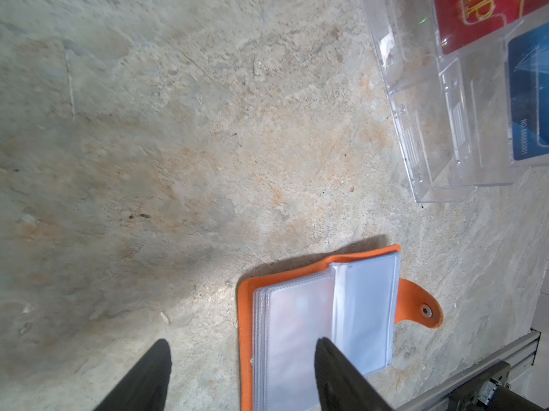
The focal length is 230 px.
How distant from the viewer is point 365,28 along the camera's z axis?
0.172 metres

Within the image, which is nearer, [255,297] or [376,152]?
[255,297]

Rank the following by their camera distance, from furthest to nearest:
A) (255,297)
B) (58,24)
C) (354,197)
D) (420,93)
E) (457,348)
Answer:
1. (457,348)
2. (420,93)
3. (354,197)
4. (255,297)
5. (58,24)

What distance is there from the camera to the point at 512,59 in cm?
18.1

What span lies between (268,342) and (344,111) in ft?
0.493

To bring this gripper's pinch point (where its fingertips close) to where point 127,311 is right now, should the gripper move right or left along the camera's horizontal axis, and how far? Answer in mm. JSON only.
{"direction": "left", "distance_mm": 57}

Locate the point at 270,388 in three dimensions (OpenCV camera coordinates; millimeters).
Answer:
(-3, 108, 140)

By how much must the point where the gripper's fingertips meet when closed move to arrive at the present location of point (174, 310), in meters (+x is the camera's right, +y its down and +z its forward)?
(-0.039, -0.004, 0.023)

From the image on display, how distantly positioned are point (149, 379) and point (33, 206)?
76mm

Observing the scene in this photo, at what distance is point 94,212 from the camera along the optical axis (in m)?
0.089

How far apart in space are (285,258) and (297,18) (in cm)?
13.4

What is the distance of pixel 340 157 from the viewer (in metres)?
0.172

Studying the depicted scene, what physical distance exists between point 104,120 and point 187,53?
48 millimetres

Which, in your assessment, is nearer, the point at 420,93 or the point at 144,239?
the point at 144,239

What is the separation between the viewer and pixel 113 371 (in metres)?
0.098

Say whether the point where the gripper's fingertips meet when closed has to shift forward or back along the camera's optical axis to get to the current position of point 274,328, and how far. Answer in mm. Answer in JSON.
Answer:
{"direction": "forward", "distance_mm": 47}

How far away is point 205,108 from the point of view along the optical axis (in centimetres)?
11.3

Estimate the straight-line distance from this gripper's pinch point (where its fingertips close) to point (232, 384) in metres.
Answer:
0.071

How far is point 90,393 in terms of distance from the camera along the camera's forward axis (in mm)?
93

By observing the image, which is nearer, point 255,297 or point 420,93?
point 255,297

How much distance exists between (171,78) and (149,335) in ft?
0.388

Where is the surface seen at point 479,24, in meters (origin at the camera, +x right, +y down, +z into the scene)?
(0.123, -0.103, 0.168)

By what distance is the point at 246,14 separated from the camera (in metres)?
0.122

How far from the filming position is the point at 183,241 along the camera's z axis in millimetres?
113

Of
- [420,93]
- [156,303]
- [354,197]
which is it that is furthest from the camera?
[420,93]

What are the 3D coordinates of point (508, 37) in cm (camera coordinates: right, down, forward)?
(14.4, -9.8, 17.4)

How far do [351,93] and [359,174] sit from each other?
0.175ft
